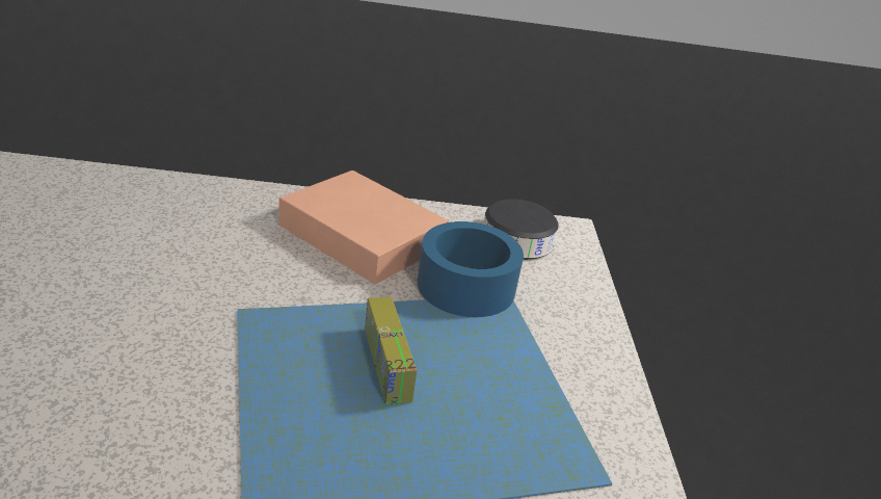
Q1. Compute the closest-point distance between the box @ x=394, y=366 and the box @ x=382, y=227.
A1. About 72 mm.

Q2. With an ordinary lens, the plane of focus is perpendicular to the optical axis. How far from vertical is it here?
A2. About 32°.

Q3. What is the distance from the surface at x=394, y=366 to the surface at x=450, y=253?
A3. About 213 mm.

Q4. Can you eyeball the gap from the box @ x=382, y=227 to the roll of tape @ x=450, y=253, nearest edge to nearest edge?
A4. About 14 mm.

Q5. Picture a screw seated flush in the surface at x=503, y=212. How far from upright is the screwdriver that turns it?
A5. About 0°.

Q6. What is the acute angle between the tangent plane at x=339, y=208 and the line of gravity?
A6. About 90°.

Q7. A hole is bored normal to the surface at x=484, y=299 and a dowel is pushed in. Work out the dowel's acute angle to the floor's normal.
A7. About 90°.

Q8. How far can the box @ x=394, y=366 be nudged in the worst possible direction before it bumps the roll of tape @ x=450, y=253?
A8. About 59 mm.

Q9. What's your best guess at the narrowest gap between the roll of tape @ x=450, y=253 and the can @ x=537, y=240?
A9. About 30 mm.

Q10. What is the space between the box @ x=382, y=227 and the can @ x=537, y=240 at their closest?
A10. About 48 mm.

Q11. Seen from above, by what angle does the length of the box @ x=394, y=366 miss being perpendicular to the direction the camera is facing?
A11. About 75°.

